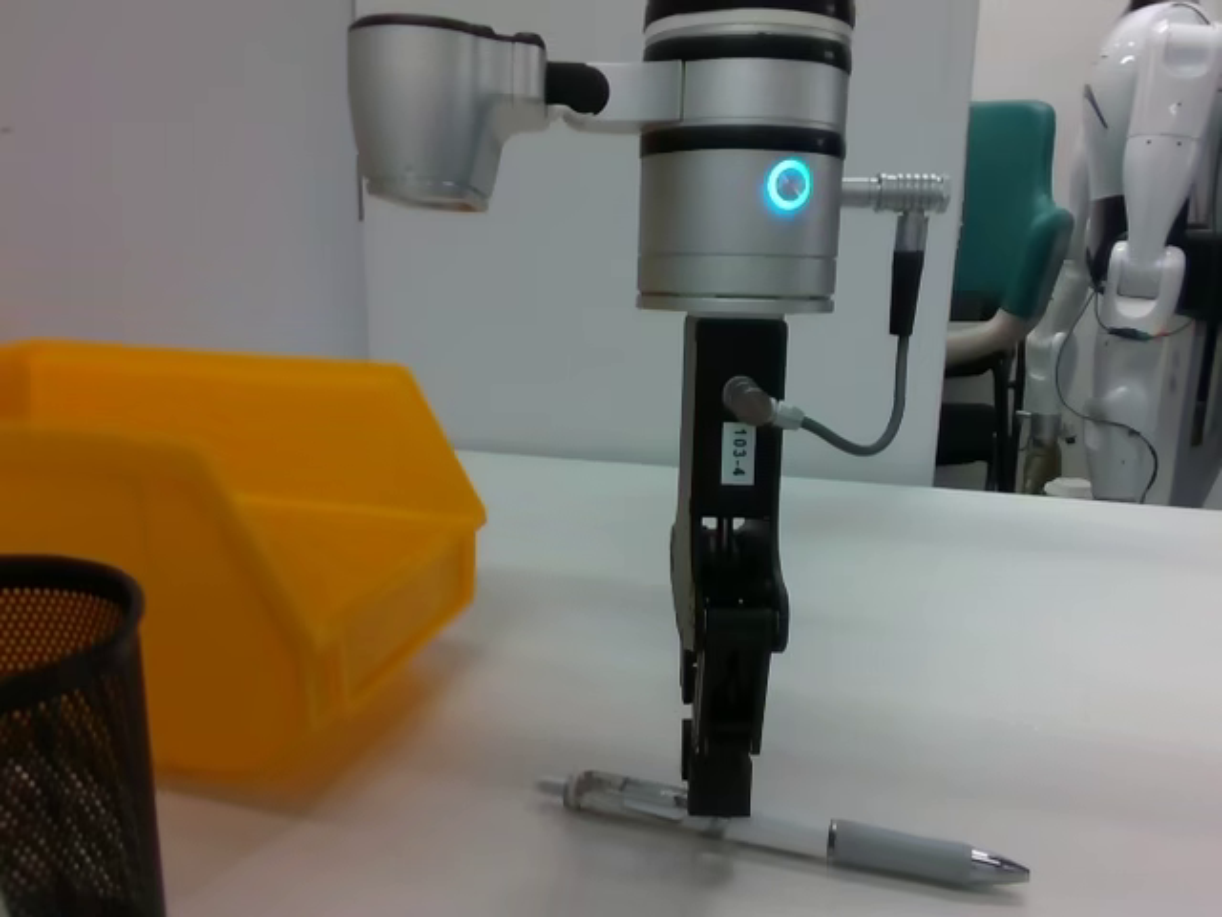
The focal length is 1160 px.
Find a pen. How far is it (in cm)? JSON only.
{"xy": [854, 845], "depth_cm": 33.8}
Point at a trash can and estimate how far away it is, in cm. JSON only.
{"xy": [79, 812], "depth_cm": 24.7}
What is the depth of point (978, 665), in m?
0.482
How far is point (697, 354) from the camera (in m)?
0.299
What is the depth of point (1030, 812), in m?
0.376
